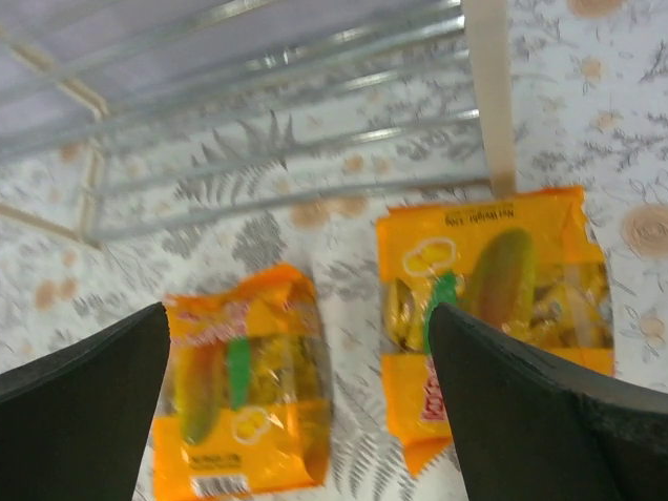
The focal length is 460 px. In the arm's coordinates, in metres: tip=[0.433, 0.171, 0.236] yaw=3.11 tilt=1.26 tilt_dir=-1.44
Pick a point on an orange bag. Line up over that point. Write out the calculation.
Orange bag: pixel (501, 257)
Where the gripper would land: (415, 366)
Error right in the picture ≈ 0.060 m
Error up in the picture ≈ 0.060 m
Picture right, in the arm's axes = (cos(yaw), sin(yaw)) = (cos(3.11), sin(3.11)) = (-1.000, 0.032)
Picture up, in the arm's axes = (-sin(yaw), cos(yaw)) = (-0.032, -1.000)
Move = error right * picture right + error up * picture up = 0.060 * (-1.000, 0.032) + 0.060 * (-0.032, -1.000) = (-0.062, -0.058) m
Goal = tip + move = (0.433, 0.171) + (-0.062, -0.058) = (0.371, 0.113) m
Length of the move = sqrt((-0.062)^2 + (-0.058)^2) = 0.085 m
Lined up to begin with (within 0.02 m)? 0.085 >= 0.02, so no
